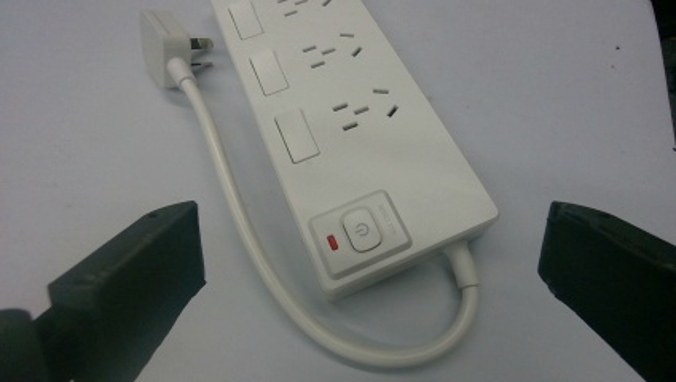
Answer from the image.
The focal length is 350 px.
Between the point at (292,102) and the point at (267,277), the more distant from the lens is the point at (292,102).
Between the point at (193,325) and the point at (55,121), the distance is 15.8 cm.
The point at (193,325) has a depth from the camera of 16.0 cm.
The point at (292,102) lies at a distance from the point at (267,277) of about 8.8 cm.
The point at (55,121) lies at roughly 21.1 cm from the camera.
